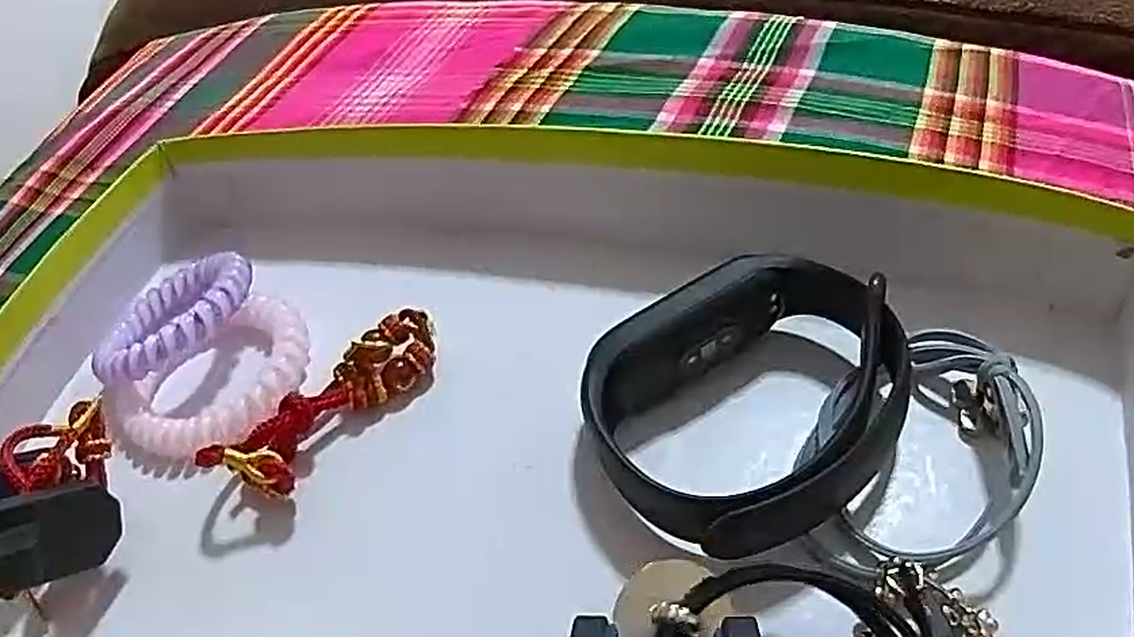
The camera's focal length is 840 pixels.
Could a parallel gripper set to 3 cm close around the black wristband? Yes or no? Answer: No
